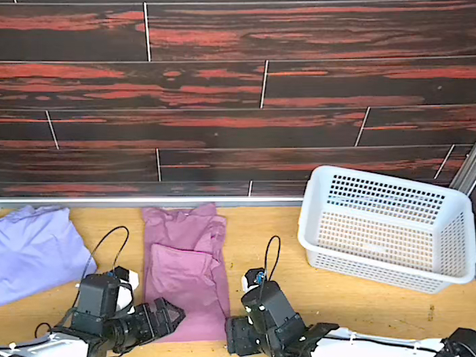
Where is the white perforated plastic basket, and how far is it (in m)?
(392, 231), 1.161 m
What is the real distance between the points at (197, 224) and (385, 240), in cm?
43.3
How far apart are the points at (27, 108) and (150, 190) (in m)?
0.351
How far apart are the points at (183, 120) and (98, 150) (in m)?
0.215
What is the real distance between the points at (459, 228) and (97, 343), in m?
0.807
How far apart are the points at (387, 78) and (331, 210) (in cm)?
33.0
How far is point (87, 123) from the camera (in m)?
1.059
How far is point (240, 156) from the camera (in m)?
1.161
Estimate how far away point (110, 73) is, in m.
0.972
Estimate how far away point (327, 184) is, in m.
1.178
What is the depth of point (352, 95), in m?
1.009
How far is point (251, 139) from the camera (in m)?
1.117
